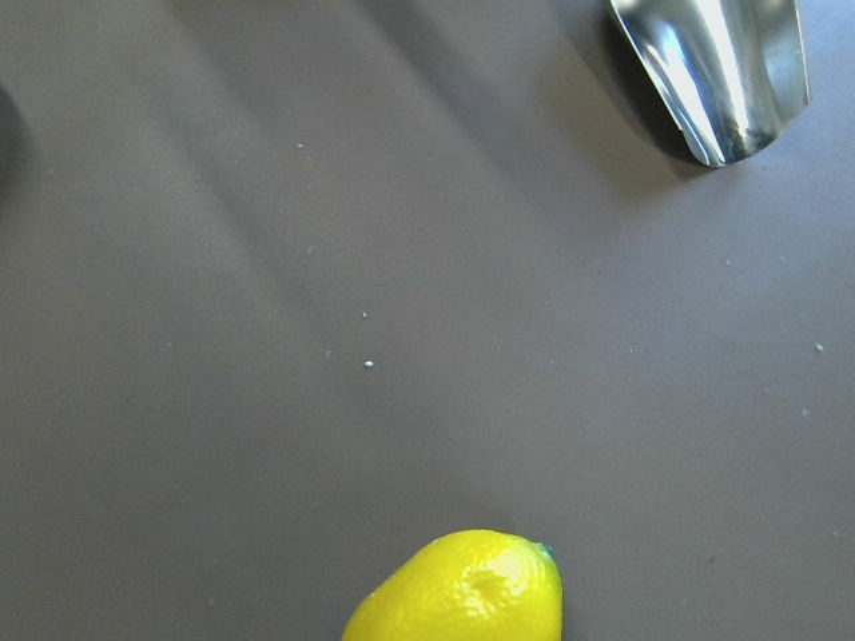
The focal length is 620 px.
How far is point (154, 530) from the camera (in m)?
0.266
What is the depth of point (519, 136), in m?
0.319
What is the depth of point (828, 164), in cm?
31.5
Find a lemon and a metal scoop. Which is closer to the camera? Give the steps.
Lemon: at (461, 590), depth: about 20.7 cm
Metal scoop: at (715, 74), depth: about 30.5 cm
Comparison: 20.7 < 30.5
Answer: lemon
